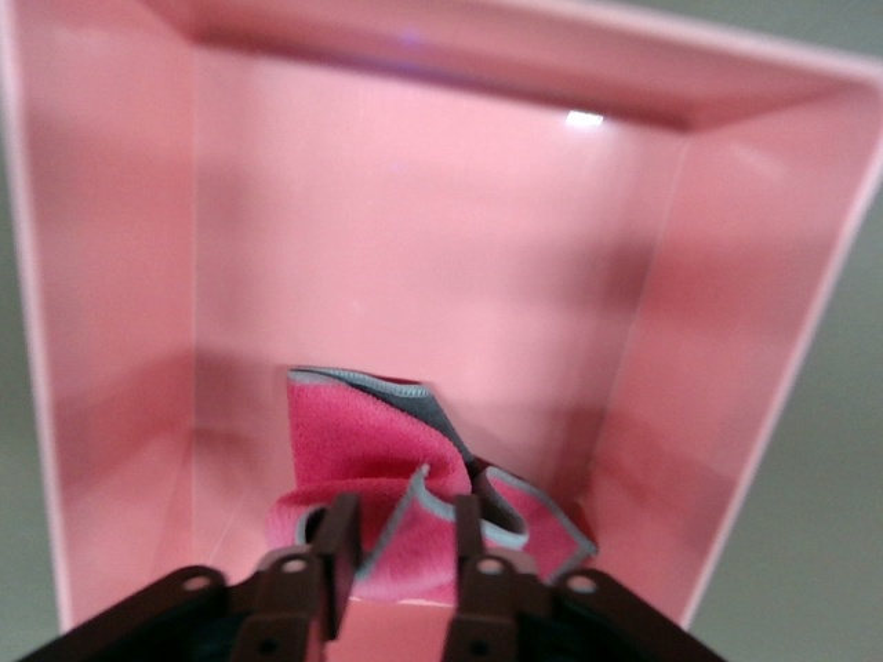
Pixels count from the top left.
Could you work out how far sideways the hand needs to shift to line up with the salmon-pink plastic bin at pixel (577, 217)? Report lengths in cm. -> right 7.5 centimeters
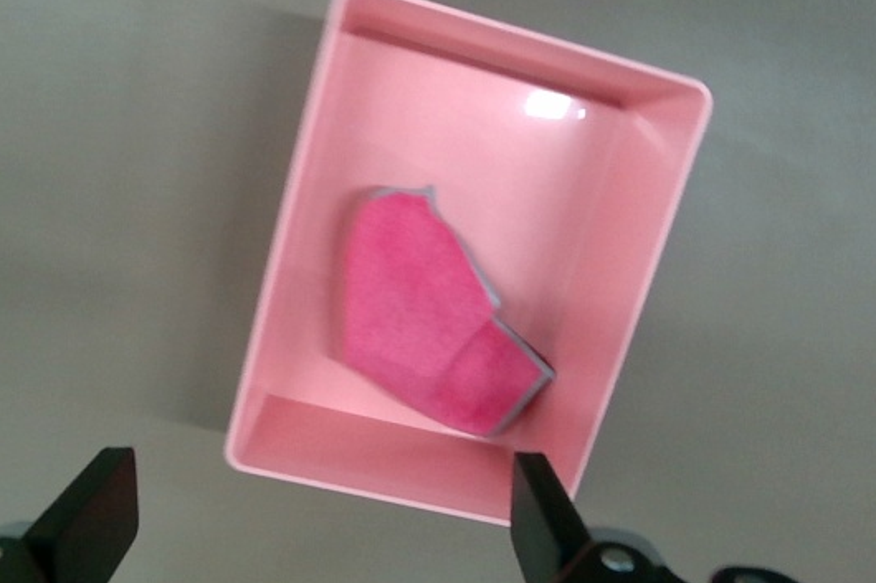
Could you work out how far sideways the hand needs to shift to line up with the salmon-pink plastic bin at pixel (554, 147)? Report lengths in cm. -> right 15.6 centimeters
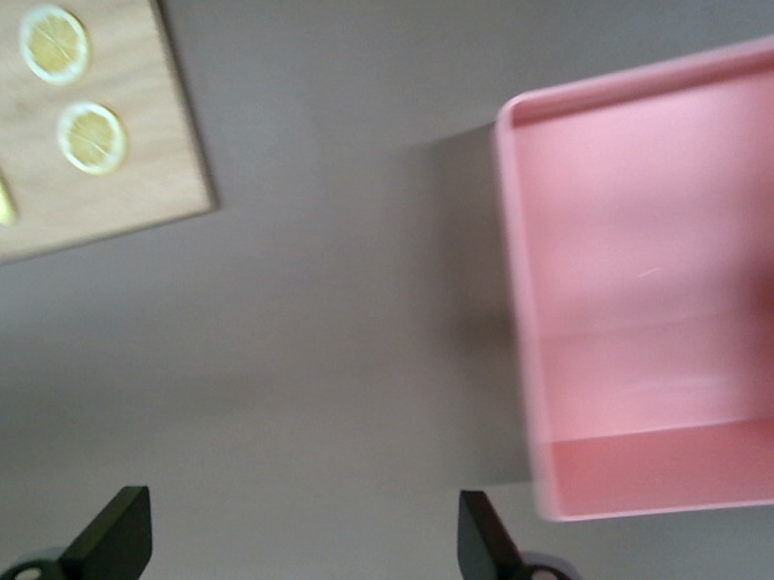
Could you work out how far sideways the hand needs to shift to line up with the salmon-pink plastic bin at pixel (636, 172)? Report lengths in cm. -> right 25.2 centimeters
